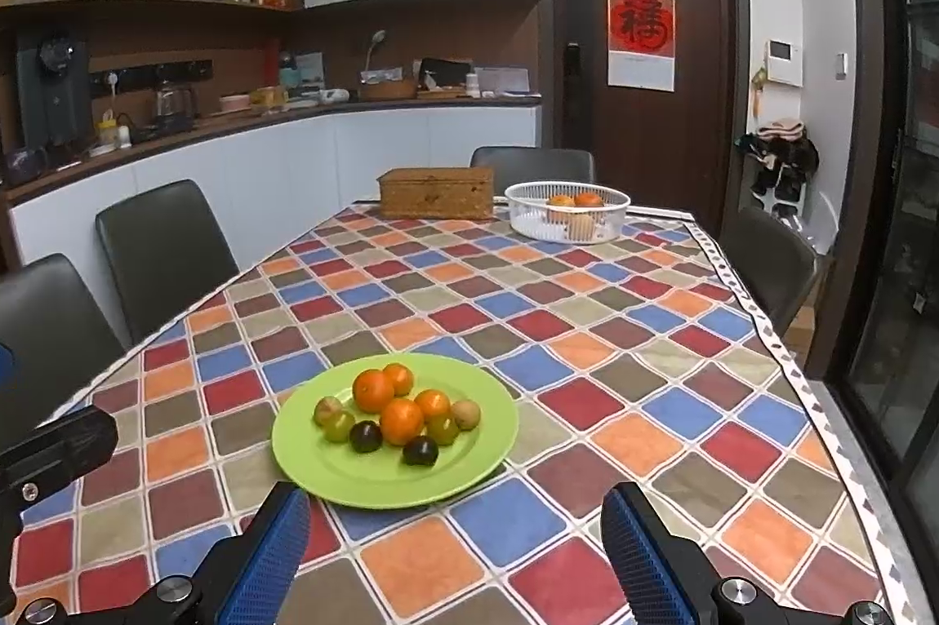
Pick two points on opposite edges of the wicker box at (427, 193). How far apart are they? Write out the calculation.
True size ~ 25.5 cm
Edges: (380, 193), (492, 193)
Size in pixels = 492 - 380 = 112 px
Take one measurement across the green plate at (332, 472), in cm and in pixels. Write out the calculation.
True size ~ 22.1 cm
Edges: (271, 442), (518, 420)
Size in pixels = sqrt((518 - 271)**2 + (442 - 420)**2) = 248 px
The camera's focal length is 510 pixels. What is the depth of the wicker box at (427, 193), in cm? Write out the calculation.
Distance from the camera = focal length * true size / size in pixels = 510 * 25.5 / 112 = 116.1 cm
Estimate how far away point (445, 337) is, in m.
0.618
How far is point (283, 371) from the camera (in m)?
0.562
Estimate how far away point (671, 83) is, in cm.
205.3
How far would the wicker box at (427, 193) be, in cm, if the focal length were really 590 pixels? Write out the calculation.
Distance from the camera = focal length * true size / size in pixels = 590 * 25.5 / 112 = 134.3 cm
